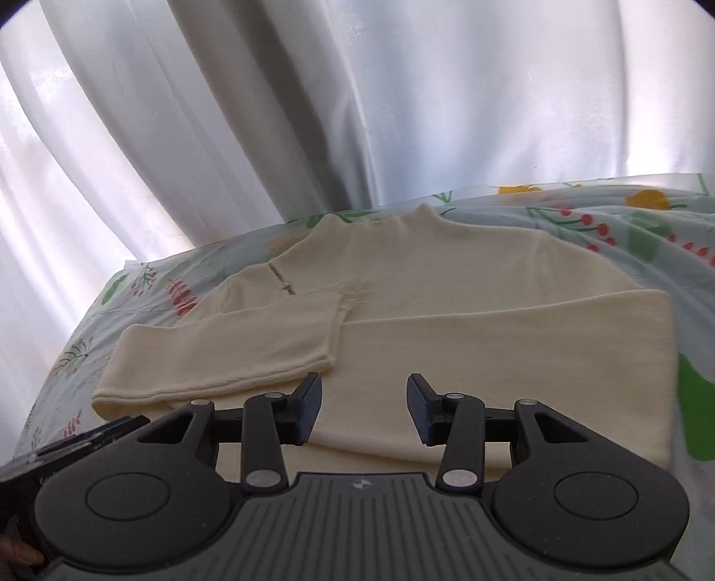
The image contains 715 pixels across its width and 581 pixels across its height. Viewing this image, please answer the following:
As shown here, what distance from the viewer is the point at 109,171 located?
435 millimetres

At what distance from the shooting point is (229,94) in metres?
0.313

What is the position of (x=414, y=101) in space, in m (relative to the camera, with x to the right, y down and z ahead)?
(0.059, -0.221, 0.319)

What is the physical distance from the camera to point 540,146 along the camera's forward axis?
330mm

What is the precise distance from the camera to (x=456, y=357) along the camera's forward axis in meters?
0.216

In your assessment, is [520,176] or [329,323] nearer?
[329,323]

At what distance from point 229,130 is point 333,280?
25.3 cm

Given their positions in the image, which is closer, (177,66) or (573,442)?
(573,442)

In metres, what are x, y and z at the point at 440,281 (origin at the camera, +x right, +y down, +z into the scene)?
(0.065, -0.017, 0.269)

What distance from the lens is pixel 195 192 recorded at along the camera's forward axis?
442 mm

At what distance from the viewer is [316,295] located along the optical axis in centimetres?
30.7

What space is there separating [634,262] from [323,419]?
0.280 metres

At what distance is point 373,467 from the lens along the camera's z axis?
0.183 meters

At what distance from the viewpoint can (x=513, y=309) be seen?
21.8 centimetres

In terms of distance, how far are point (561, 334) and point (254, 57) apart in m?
0.405

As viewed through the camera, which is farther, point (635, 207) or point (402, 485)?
point (635, 207)

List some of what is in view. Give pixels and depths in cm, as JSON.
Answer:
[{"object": "floral bedsheet", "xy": [626, 233], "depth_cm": 22.5}, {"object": "cream sweater", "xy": [425, 309], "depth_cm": 25.4}]

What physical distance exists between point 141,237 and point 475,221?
60.5 cm
